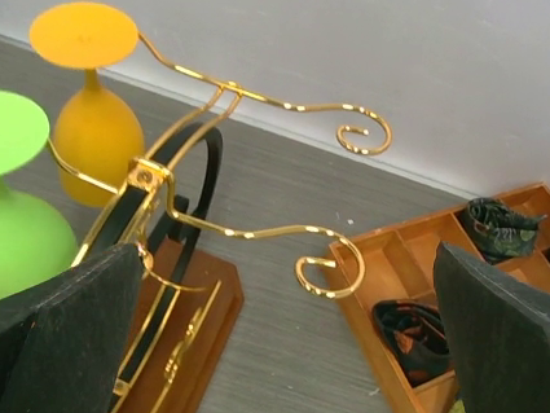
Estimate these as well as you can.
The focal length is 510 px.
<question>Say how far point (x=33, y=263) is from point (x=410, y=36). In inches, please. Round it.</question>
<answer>approximately 18 inches</answer>
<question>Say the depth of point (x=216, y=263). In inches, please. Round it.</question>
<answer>approximately 22 inches</answer>
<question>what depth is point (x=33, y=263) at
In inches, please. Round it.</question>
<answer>approximately 14 inches</answer>
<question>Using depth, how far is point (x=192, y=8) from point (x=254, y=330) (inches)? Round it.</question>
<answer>approximately 15 inches</answer>
